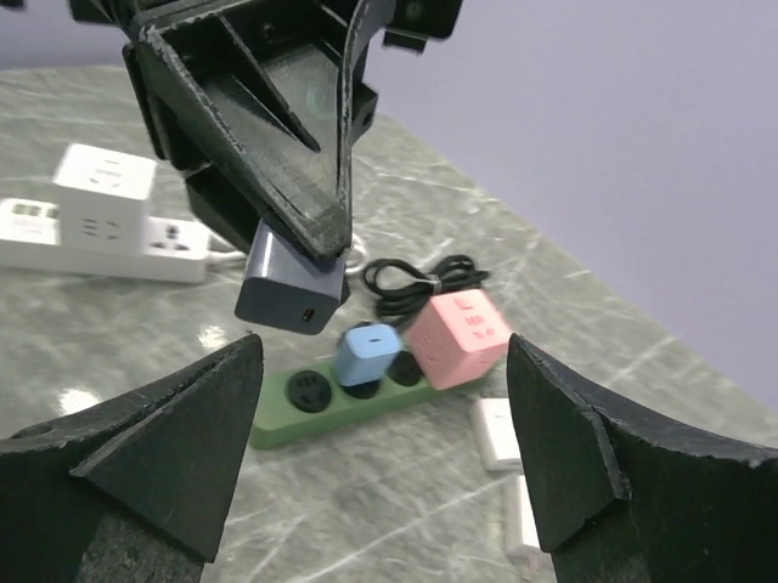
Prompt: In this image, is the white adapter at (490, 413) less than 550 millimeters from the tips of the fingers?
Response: Yes.

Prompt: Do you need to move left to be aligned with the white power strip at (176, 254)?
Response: Yes.

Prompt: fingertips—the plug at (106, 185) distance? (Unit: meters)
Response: About 0.304 meters.

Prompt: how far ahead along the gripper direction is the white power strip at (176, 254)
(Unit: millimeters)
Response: About 203 millimeters.

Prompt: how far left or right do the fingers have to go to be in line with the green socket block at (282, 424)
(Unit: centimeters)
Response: Left by 7.8 centimeters.

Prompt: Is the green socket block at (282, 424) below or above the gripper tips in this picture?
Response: Below.

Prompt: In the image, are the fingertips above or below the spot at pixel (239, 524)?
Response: Above.

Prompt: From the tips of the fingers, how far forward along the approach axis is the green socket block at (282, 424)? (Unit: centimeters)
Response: About 6.3 centimeters.

